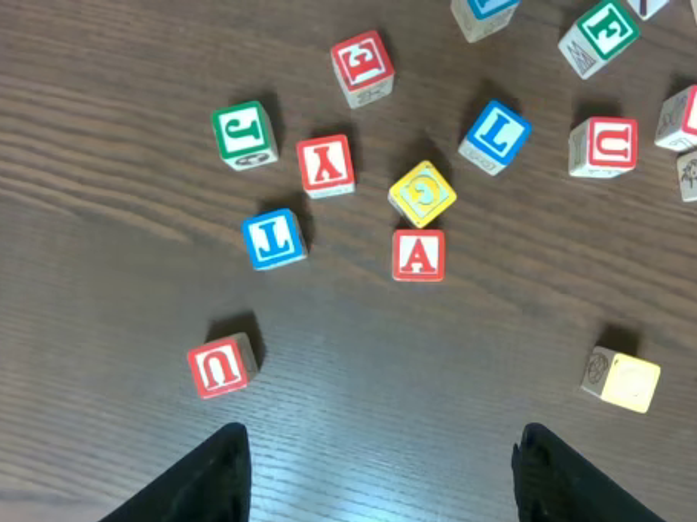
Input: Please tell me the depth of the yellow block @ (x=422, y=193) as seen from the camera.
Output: 29.7 cm
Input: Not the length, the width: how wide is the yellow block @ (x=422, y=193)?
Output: 3.1 cm
